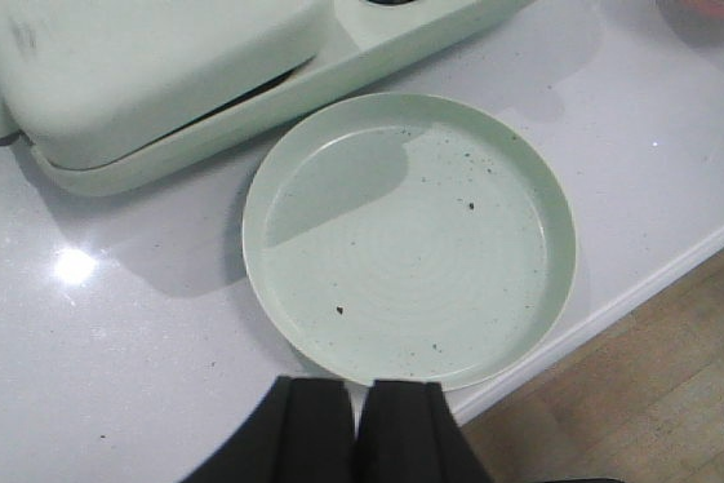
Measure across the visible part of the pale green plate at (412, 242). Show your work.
True span ≈ 18.7 cm
Edge pixels: (242, 232), (575, 248)
Apparent span = √((575 - 242)² + (248 - 232)²) = 333 px
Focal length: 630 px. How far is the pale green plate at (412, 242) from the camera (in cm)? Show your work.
Distance from the camera = focal length · true span / apparent span = 630 · 18.7 / 333 = 35.4 cm
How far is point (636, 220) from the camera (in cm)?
38.9
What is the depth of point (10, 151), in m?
0.381
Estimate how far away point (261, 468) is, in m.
0.083
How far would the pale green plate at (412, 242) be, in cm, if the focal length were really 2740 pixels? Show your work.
Distance from the camera = focal length · true span / apparent span = 2740 · 18.7 / 333 = 153.9 cm
